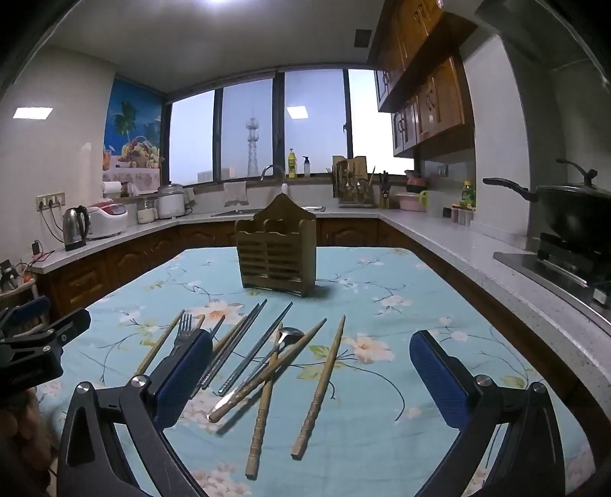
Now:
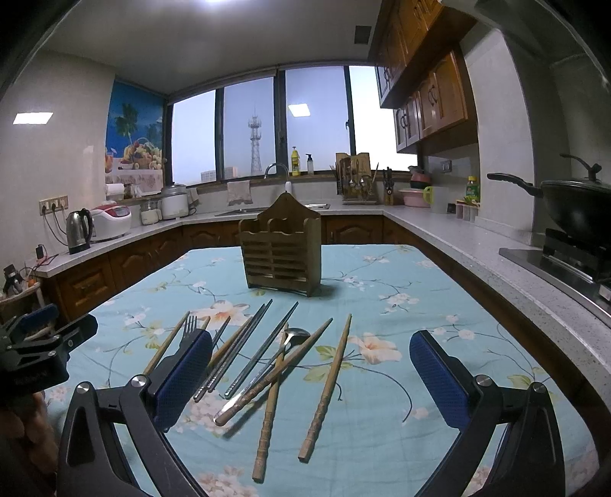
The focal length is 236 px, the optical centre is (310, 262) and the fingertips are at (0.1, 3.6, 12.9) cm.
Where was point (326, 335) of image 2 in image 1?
[319, 335]
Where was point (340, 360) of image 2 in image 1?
[333, 360]
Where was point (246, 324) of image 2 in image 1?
[240, 322]
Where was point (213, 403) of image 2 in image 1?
[206, 400]
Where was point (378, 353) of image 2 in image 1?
[371, 353]
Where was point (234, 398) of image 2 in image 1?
[228, 396]
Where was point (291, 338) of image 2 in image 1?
[285, 338]
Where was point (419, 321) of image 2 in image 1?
[412, 323]
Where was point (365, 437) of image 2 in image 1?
[357, 435]
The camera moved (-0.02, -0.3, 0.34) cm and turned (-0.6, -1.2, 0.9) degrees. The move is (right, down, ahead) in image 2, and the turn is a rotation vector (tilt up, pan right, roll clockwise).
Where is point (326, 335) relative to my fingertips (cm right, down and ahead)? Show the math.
In image 1: (319, 335)
Lens distortion: small
Without the rotation = (319, 335) rotated by (0.6, 1.2, -0.9) degrees = (325, 332)
Disparity in y = 332 - 335 = -3 px, too small to triangulate
Depth by eye ≈ 30.5 cm
Right of the camera ≈ 2.1 cm
Down from the camera ≈ 9.8 cm
From the fingertips = (right, down, depth) - fingertips = (2.1, 9.8, 30.5) - (0.1, 3.6, 12.9) = (2.0, 6.2, 17.6) cm
Between the fingers? no
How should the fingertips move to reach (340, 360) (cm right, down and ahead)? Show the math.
In image 1: (333, 360)
Lens distortion: small
Without the rotation = (333, 360) rotated by (0.6, 1.2, -0.9) degrees = (339, 357)
Disparity in y = 357 - 360 = -3 px, too small to triangulate
Depth by eye ≈ 25.4 cm
Right of the camera ≈ 3.4 cm
Down from the camera ≈ 11.3 cm
From the fingertips = (right, down, depth) - fingertips = (3.4, 11.3, 25.4) - (0.1, 3.6, 12.9) = (3.3, 7.7, 12.5) cm
Between the fingers? no
